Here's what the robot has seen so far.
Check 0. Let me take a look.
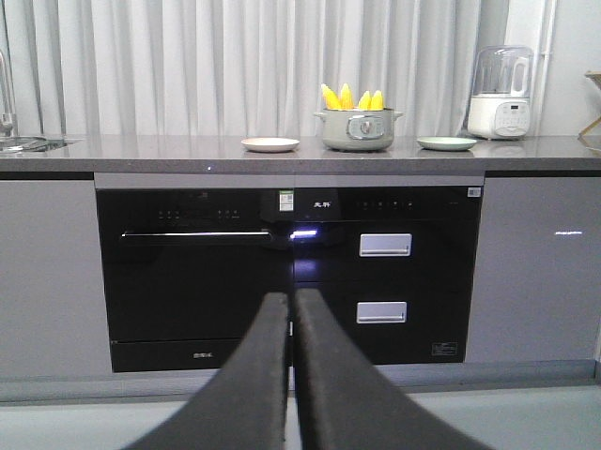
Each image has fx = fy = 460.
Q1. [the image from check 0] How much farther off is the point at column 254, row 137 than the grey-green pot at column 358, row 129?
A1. about 0.51 meters

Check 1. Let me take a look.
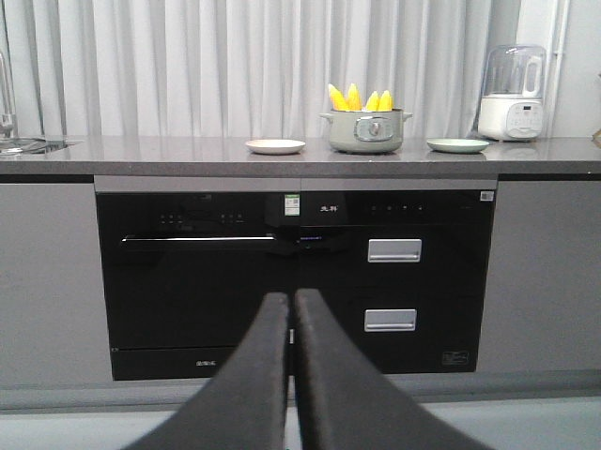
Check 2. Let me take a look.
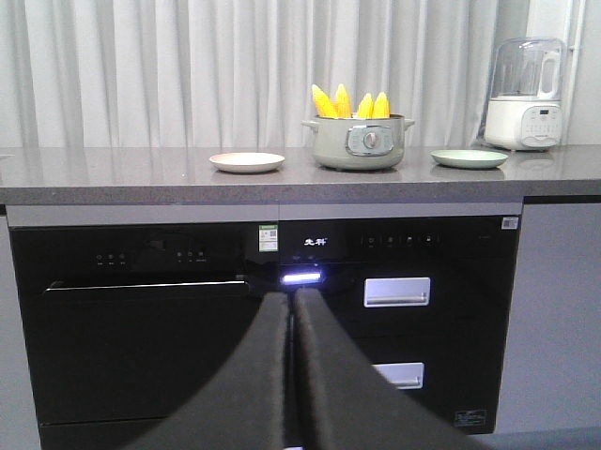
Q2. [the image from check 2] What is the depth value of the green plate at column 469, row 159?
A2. about 1.20 meters

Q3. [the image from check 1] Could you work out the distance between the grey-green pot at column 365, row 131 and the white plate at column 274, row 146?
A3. about 0.31 meters

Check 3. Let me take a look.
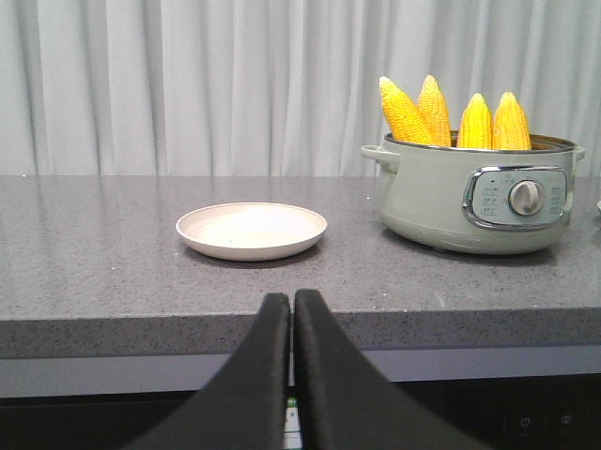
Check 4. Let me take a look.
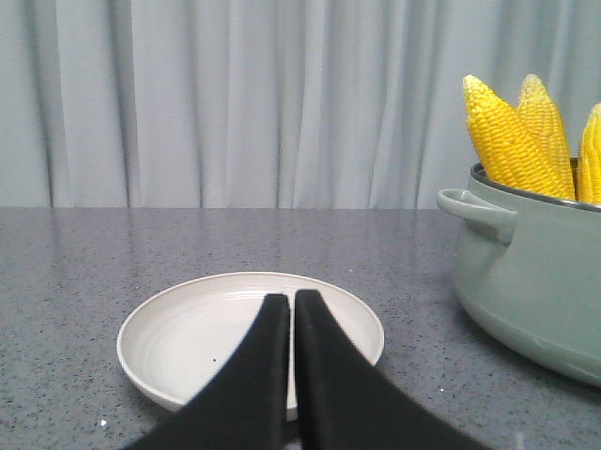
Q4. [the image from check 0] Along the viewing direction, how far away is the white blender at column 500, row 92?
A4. about 1.87 meters

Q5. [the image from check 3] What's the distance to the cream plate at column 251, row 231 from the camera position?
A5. about 0.64 meters

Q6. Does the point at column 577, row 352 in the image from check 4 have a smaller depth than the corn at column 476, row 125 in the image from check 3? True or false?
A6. true

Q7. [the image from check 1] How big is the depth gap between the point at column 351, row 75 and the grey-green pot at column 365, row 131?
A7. about 0.48 meters

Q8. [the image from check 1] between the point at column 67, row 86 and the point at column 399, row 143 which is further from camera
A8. the point at column 67, row 86

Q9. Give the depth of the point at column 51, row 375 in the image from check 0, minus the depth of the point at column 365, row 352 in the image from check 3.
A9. 1.04 meters

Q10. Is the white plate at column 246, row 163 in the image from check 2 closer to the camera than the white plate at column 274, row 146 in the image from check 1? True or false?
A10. true

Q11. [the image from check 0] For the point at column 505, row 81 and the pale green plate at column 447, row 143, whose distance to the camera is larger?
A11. the point at column 505, row 81

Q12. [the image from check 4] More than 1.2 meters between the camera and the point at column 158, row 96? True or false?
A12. false

